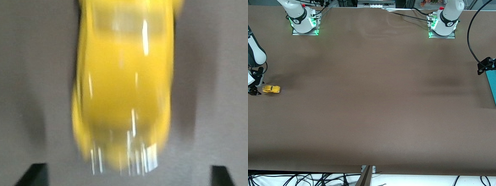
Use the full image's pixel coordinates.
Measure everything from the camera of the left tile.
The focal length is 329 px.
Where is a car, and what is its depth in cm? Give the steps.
Position in the image: (126, 49)
Endpoints: (78, 48), (173, 51)
Size in the image = √((173 − 78)² + (51 − 48)²) = 95 px
True size ≈ 3.8 cm
Distance from the camera = focal length × true size / size in the image = 329 × 3.8 / 95 = 13.2 cm
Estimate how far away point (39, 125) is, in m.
0.160
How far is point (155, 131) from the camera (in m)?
0.137
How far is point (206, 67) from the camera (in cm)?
16.3
